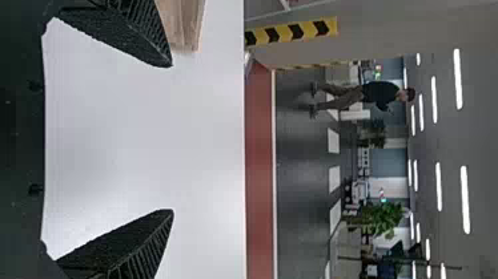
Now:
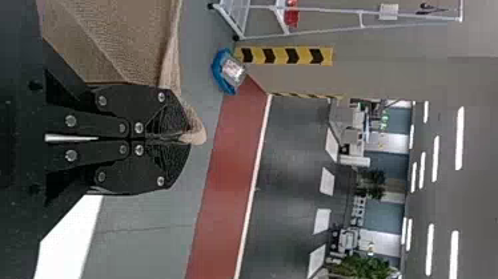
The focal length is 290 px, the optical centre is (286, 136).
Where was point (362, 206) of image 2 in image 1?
[367, 156]
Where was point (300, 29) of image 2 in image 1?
[301, 3]
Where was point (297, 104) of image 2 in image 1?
[296, 73]
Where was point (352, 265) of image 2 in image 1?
[367, 213]
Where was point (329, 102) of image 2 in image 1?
[323, 63]
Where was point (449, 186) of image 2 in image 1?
[452, 125]
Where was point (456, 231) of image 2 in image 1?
[464, 167]
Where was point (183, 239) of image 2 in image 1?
hidden
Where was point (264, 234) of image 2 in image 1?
[290, 204]
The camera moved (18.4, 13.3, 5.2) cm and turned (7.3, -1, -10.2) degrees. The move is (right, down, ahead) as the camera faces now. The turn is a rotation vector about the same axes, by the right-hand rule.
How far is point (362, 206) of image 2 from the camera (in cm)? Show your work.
Match in image 1: (367, 156)
Lens distortion: small
With the camera's turn undone = (367, 156) rotated by (-7.3, 1, 10.2) degrees = (366, 209)
Parallax in x = 366 − 362 = 4 px, too small to triangulate
Depth ≈ 1357.4 cm
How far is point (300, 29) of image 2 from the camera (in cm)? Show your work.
Match in image 1: (301, 3)
Lens distortion: small
With the camera's turn undone = (301, 3) rotated by (-7.3, 1, 10.2) degrees = (324, 50)
Parallax in x = 324 − 300 = 24 px
Pixels from centre = 324 − 286 = 38 px
Depth = (focal length × move right − pixels from centre × move ahead) / parallax = (290 × 18.4 − 38 × 5.2) / 24 = (5336 − 197.6) / 24 = 5138.4 / 24 = 214.1 cm
